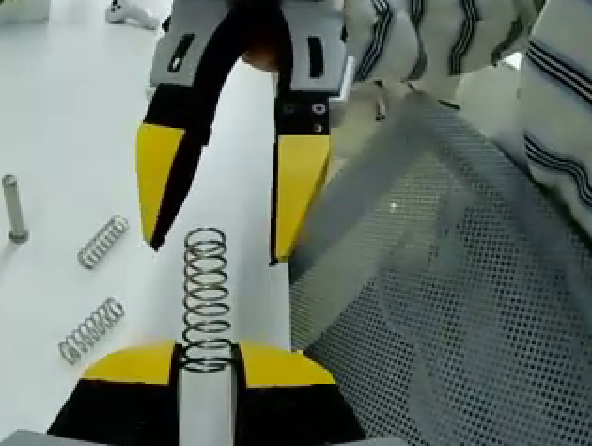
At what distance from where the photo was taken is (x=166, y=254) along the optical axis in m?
0.297

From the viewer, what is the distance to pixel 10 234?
24.8 cm

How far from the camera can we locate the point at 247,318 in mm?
278

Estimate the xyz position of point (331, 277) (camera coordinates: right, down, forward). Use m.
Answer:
(0.032, 0.047, 0.342)

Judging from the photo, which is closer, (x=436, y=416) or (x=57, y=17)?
(x=436, y=416)

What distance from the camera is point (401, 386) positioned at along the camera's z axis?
0.810ft

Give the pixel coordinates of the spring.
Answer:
[205, 294]

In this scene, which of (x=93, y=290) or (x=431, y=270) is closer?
(x=93, y=290)

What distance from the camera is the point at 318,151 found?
149 mm

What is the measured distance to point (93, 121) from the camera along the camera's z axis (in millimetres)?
400

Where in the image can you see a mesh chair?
(472, 315)

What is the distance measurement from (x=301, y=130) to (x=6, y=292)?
226mm

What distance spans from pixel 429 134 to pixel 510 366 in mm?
173

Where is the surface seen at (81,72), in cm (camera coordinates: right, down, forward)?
(-30.7, -21.4, 48.3)

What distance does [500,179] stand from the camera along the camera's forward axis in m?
0.235

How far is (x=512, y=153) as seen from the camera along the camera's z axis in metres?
0.235

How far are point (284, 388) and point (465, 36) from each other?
11.12 inches

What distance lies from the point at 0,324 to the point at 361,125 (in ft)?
8.551

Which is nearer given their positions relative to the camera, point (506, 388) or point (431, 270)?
point (506, 388)
